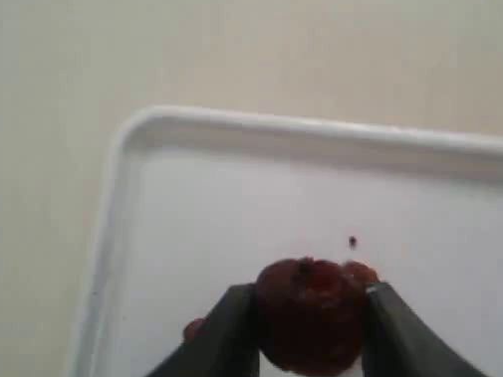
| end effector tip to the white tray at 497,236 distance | 5.8 in |
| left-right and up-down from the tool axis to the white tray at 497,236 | right: 3.6 in, down: 1.3 in |
